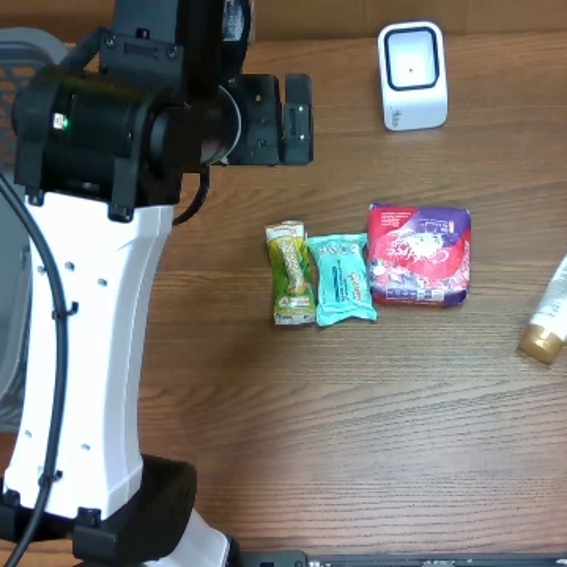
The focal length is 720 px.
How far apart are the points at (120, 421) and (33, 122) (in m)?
0.169
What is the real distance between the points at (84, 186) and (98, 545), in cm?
19.5
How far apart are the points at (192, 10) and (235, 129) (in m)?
0.100
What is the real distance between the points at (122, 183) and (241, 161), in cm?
18.6
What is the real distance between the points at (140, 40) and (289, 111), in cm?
15.7
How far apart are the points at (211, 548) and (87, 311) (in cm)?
36.1
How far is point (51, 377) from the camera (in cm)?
38.4
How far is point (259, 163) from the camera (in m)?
0.539
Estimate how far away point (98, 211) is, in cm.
36.6
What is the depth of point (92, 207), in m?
0.366
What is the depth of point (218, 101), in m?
0.478
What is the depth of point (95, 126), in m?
0.359
